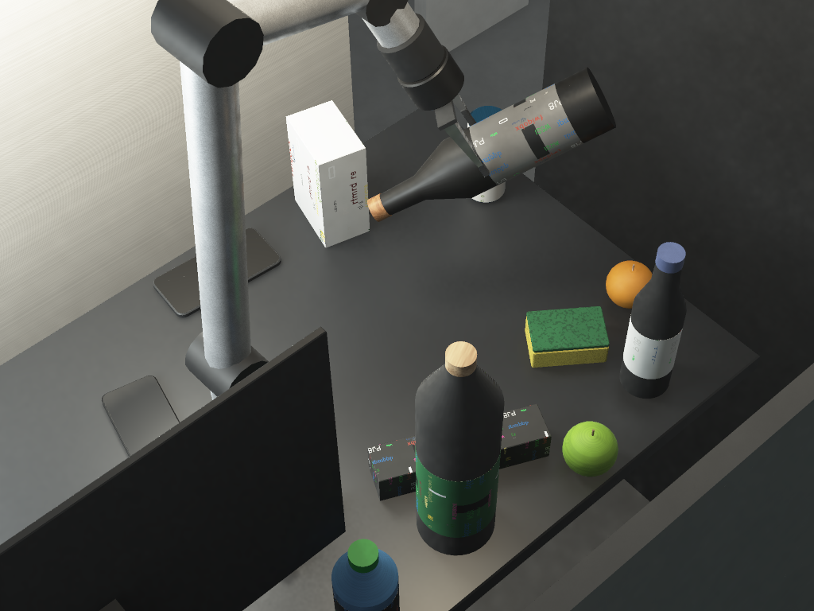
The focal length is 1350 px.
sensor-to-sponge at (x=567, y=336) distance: 1.62 m.
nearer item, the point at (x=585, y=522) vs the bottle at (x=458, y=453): The bottle at (x=458, y=453).
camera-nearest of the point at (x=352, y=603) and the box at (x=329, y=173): The point at (x=352, y=603).
